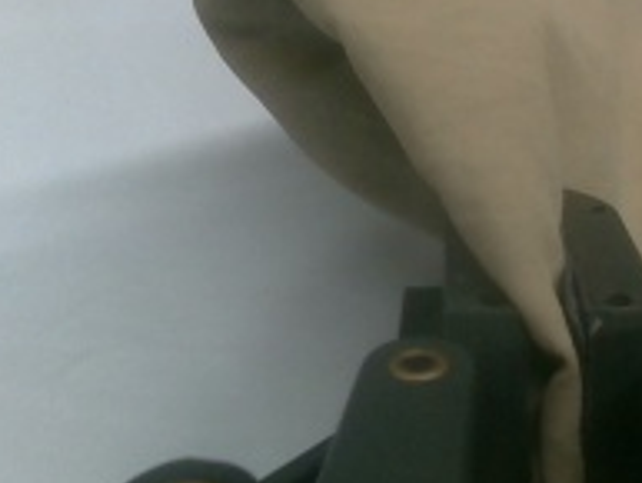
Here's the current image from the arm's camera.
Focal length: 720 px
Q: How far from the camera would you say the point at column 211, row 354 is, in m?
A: 0.140m.
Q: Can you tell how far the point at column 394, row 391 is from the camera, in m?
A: 0.069m.
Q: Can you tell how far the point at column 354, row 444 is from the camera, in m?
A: 0.062m.
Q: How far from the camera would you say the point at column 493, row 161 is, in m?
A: 0.088m.
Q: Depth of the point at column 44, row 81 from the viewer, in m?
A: 0.160m.
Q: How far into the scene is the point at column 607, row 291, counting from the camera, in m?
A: 0.078m.
